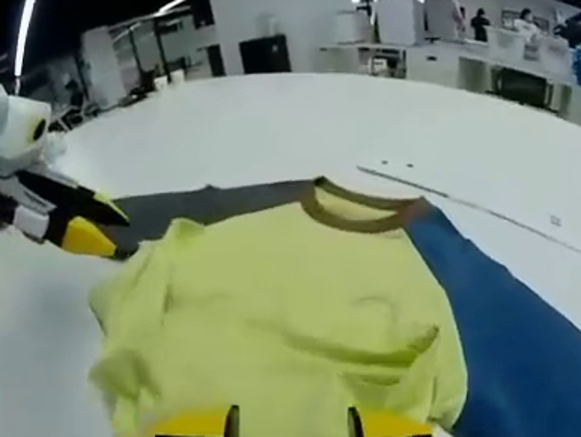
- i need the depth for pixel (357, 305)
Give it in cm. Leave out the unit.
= 22.0
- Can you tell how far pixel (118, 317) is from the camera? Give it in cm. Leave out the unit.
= 22.7
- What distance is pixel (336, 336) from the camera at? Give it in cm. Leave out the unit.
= 19.9
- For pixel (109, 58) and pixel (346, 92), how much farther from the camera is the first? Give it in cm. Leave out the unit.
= 398.7
